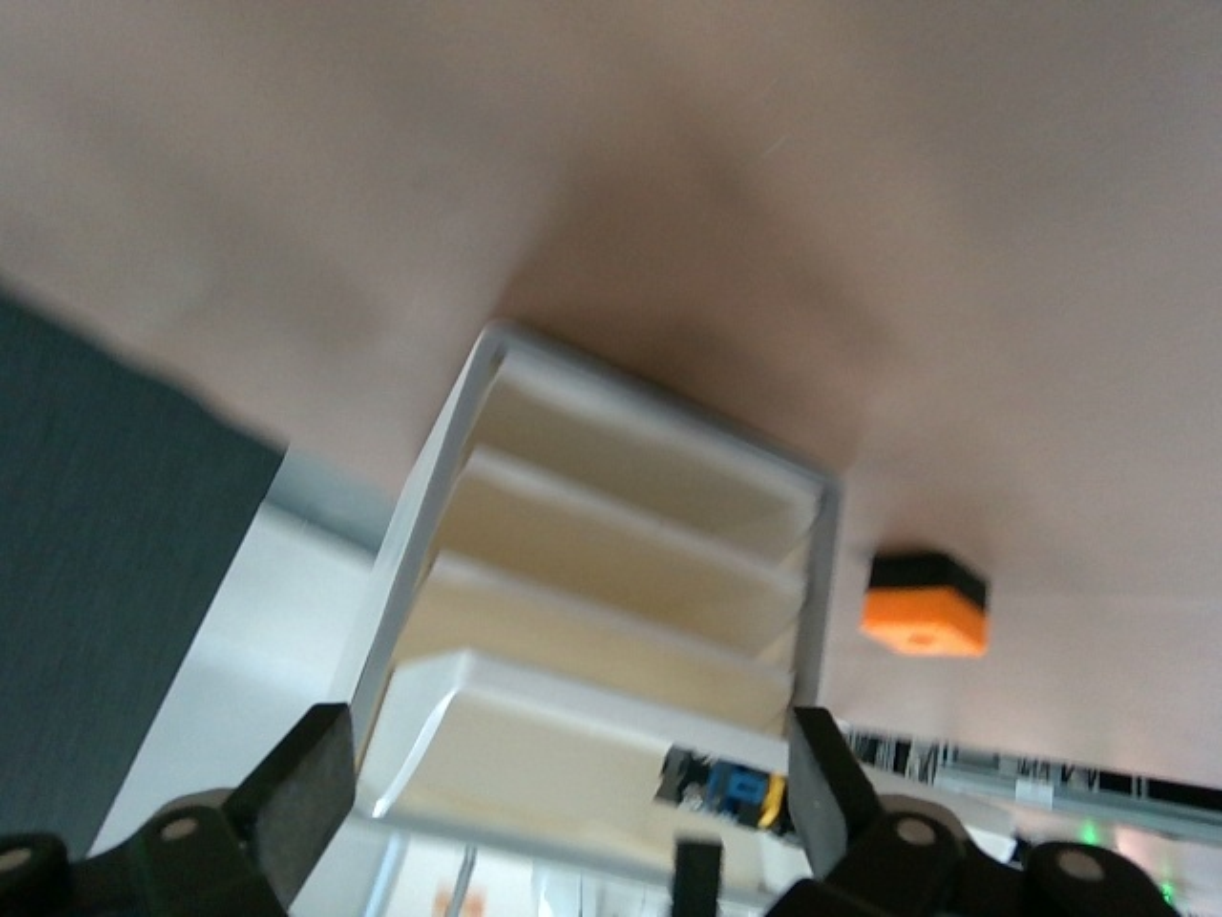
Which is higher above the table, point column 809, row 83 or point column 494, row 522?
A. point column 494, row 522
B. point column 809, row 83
A
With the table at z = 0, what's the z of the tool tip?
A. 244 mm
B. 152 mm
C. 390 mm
A
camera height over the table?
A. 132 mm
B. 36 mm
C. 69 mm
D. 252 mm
D
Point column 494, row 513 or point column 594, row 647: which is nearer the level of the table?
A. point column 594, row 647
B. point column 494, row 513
B
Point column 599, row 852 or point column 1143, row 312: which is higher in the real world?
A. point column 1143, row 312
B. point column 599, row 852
B
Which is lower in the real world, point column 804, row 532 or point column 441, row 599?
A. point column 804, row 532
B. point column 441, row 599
A
